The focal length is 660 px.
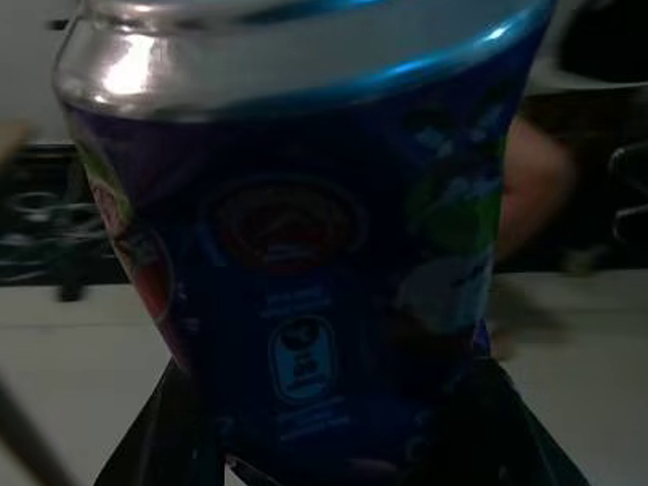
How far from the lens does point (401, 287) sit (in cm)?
6.4

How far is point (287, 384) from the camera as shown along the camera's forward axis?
0.224 feet

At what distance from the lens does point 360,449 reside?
0.076m

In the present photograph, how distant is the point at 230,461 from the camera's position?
3.10 inches

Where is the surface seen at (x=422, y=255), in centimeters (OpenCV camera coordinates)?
(0.9, 0.1, 6.3)

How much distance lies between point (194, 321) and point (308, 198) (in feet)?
0.059

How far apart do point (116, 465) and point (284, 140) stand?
1.65 inches

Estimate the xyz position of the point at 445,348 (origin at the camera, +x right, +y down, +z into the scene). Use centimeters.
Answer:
(1.3, 1.2, 7.2)

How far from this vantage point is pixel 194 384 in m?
0.073

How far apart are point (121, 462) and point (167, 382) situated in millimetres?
12

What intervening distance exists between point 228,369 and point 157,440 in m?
0.013

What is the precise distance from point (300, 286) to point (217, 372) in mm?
15

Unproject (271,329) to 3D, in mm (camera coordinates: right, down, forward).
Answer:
(-5, 9, 64)

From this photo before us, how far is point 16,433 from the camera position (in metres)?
0.695

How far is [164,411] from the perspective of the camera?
7.5cm

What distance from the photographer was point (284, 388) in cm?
6.9

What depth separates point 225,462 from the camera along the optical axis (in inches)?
3.12
